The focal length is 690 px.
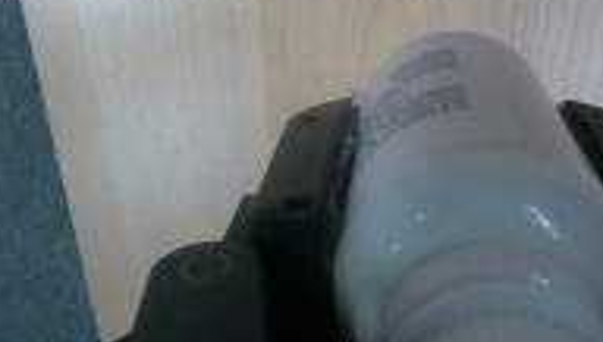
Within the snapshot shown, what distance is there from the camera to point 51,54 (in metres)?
0.251

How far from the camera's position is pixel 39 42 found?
24.9 cm

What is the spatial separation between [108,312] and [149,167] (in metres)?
0.076

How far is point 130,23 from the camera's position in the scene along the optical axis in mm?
244

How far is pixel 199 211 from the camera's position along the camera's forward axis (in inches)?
11.14

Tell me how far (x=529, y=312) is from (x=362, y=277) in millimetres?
18

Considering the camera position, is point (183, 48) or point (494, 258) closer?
point (494, 258)

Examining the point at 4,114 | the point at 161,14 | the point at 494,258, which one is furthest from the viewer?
the point at 4,114

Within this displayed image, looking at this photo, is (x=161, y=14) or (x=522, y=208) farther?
(x=161, y=14)

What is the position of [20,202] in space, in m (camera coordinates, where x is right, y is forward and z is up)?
(-0.371, 0.972, -0.040)

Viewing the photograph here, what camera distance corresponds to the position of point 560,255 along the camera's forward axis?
68mm

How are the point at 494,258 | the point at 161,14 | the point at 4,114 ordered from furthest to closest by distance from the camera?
1. the point at 4,114
2. the point at 161,14
3. the point at 494,258

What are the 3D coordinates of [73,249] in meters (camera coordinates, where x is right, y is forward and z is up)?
(-0.312, 1.006, -0.107)

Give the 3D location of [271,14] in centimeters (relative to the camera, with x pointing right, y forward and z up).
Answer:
(-1.0, 24.1, 5.5)

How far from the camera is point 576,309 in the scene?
0.062m

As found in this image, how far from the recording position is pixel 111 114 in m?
0.262

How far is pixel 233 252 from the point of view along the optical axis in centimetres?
7.7

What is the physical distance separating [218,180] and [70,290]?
838mm

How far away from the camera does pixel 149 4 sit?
24.1 cm

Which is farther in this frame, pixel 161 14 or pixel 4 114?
pixel 4 114

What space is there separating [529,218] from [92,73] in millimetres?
214

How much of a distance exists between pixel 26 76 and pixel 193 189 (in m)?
0.679
